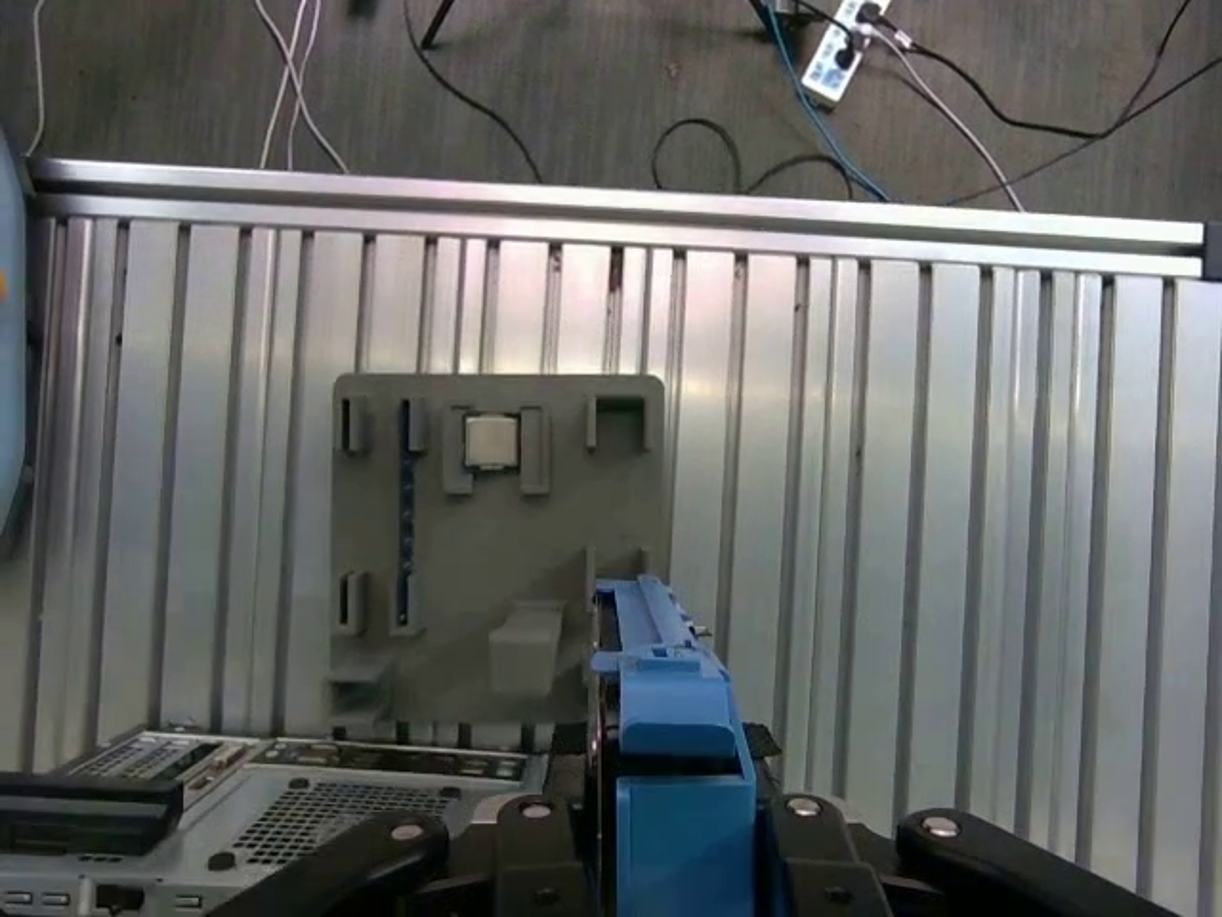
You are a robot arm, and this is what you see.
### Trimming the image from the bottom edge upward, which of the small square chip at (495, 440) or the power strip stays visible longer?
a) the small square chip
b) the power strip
b)

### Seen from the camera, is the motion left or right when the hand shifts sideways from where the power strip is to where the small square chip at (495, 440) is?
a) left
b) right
a)

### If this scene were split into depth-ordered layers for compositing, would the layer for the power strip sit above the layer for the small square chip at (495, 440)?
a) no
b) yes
a)

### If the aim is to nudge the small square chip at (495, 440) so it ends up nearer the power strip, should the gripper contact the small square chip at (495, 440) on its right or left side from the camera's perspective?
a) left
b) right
a)

